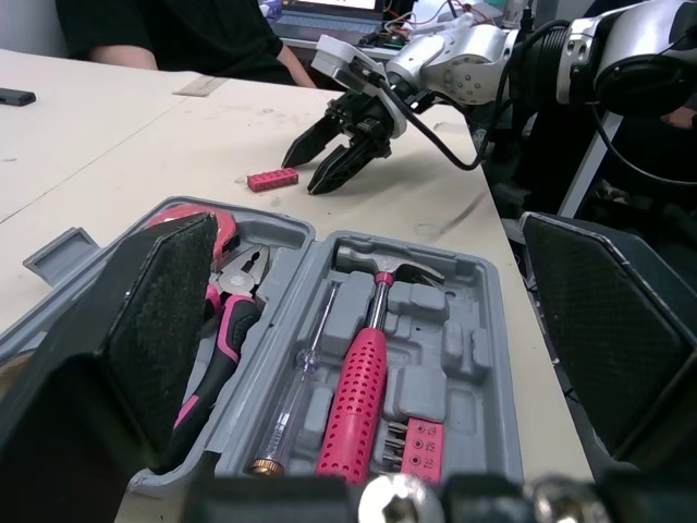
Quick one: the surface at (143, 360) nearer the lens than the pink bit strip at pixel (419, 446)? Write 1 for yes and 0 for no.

1

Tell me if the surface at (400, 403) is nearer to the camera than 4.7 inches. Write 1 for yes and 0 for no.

0

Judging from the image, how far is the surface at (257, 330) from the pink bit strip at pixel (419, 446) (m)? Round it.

0.10 metres

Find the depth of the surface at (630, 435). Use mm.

65 millimetres

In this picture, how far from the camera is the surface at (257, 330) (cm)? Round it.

22 centimetres

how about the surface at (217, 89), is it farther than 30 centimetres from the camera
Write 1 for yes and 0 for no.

1

